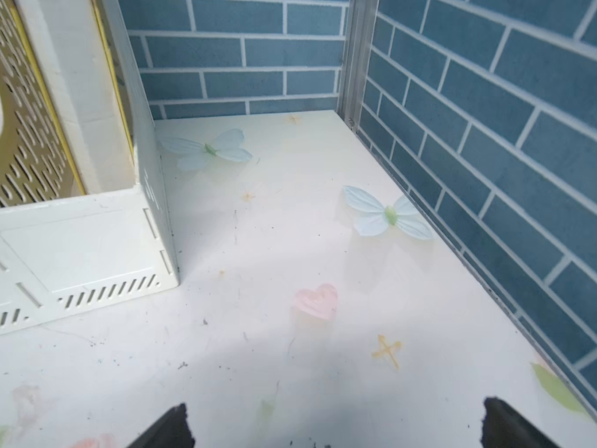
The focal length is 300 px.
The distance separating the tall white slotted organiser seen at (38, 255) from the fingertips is 0.20 m.
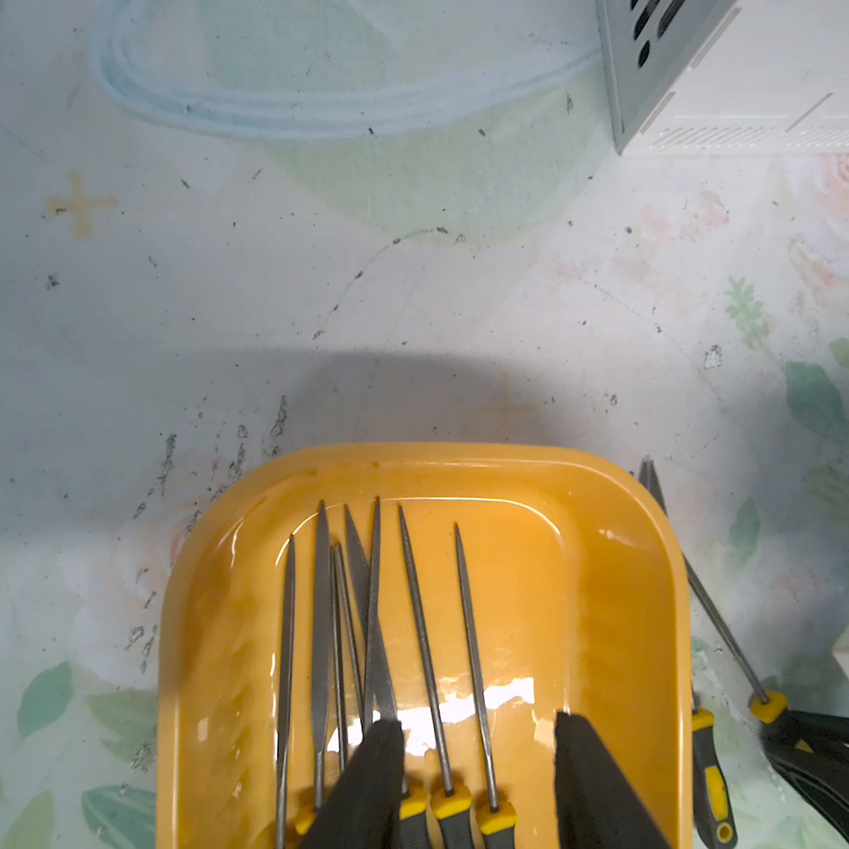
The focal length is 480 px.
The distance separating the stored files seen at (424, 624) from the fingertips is 0.12 m.
